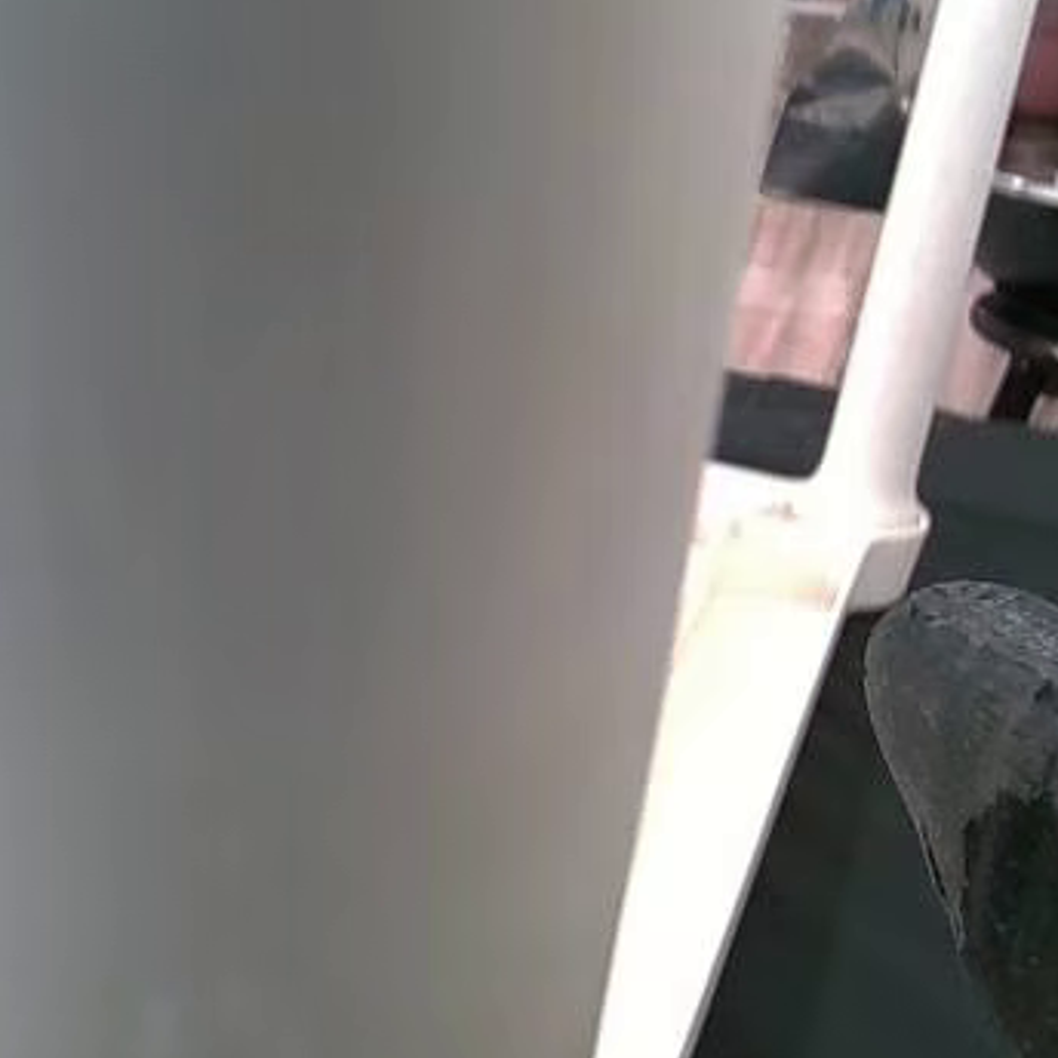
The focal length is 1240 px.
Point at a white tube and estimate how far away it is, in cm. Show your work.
Position in the image: (914, 299)
Edge pixels: (906, 148), (993, 168)
Apparent size = √((993 − 906)² + (168 − 148)²) = 89 px
Actual size ≈ 3.2 cm
Depth = focal length × actual size / apparent size = 1240 × 3.2 / 89 = 44.6 cm
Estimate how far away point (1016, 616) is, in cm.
9.1
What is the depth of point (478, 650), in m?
0.06
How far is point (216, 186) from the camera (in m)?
0.05
